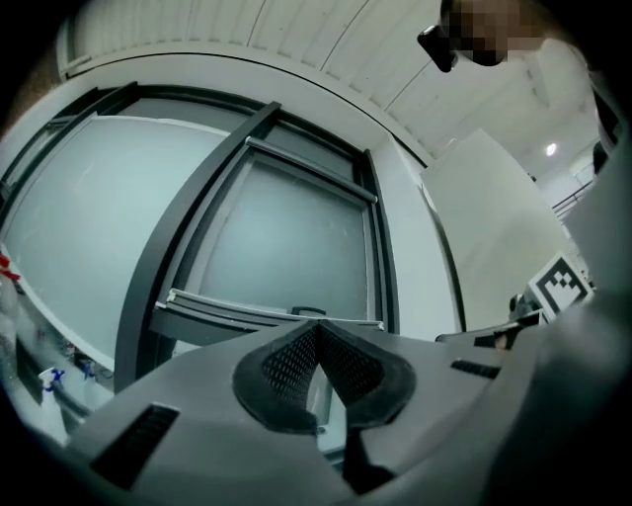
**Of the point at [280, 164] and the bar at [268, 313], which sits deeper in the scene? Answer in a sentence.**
For the point at [280, 164] versus the bar at [268, 313], the deeper object is the point at [280, 164].

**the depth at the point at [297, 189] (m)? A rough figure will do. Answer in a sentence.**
The estimated depth of the point at [297, 189] from the camera is 0.77 m.

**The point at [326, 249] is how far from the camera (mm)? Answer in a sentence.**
The camera sees the point at [326, 249] at a depth of 704 mm.

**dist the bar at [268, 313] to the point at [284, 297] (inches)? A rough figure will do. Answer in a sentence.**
The direct distance between the bar at [268, 313] and the point at [284, 297] works out to 4 in.

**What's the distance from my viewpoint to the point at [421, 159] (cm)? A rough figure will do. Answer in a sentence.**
From the lens, the point at [421, 159] is about 131 cm away.

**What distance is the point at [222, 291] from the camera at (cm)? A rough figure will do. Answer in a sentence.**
The point at [222, 291] appears at a camera distance of 44 cm.

